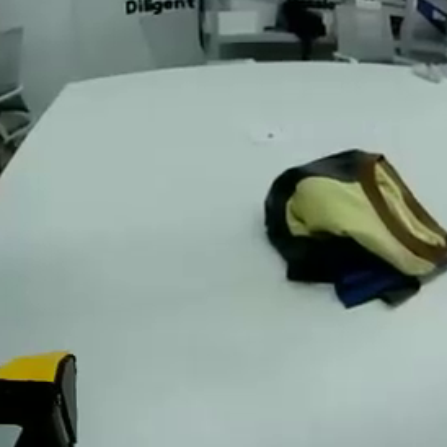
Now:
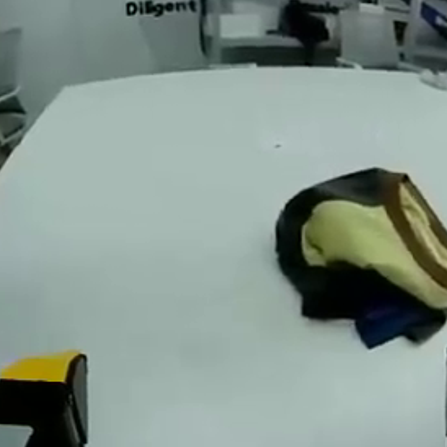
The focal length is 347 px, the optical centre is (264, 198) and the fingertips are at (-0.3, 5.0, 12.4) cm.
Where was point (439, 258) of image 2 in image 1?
[412, 229]
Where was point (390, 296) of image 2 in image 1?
[366, 261]
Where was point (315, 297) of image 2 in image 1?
[298, 264]
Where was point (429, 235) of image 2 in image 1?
[403, 209]
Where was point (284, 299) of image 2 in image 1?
[271, 267]
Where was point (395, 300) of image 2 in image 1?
[370, 266]
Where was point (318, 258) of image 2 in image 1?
[302, 229]
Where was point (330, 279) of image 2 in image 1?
[311, 247]
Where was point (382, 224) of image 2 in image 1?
[358, 198]
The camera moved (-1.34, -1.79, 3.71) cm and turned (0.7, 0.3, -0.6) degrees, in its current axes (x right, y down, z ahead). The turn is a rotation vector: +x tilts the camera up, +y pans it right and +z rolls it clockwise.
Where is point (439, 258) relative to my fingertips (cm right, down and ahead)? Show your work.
Match in image 1: (412, 229)
Lens distortion: too large to triangulate
Depth: about 28.4 cm
Right of the camera: about 16.0 cm
Down from the camera: about 5.5 cm
From the fingertips = (right, down, depth) - fingertips = (16.0, 5.5, 28.4) - (-0.3, 5.0, 12.4) = (16.3, 0.5, 16.0) cm
Between the fingers? no
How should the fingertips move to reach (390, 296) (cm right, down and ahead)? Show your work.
Match in image 1: (366, 261)
Lens distortion: too large to triangulate
Depth: about 27.4 cm
Right of the camera: about 10.8 cm
Down from the camera: about 8.3 cm
From the fingertips = (right, down, depth) - fingertips = (10.8, 8.3, 27.4) - (-0.3, 5.0, 12.4) = (11.1, 3.3, 15.0) cm
Between the fingers? no
